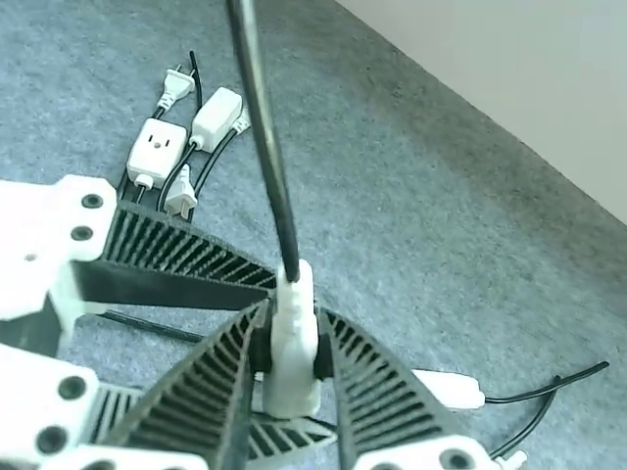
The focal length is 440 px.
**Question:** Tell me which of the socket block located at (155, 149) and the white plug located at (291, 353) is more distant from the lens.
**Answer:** the socket block

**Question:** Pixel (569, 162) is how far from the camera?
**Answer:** roughly 45.9 centimeters

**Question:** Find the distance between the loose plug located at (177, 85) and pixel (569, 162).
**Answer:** roughly 38.9 centimeters

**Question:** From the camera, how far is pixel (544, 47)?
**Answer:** roughly 41.2 centimeters

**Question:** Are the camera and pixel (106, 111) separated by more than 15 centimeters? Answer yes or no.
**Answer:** yes

